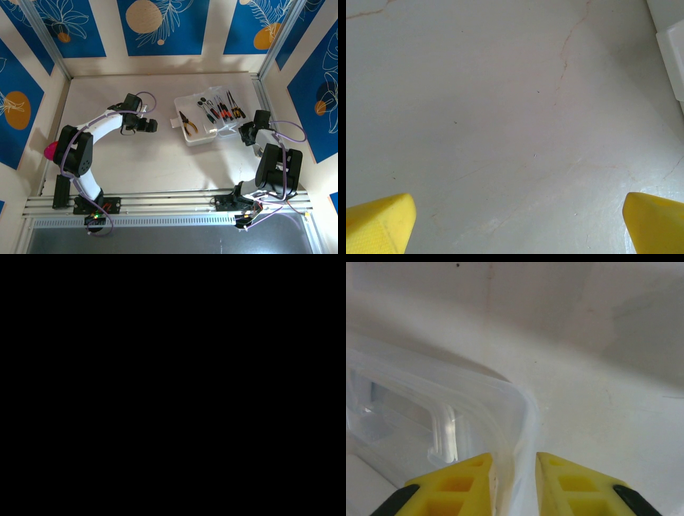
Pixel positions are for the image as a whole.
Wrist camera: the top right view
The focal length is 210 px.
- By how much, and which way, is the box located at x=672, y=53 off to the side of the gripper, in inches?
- right 3.7in
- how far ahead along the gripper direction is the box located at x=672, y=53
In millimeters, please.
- 63mm
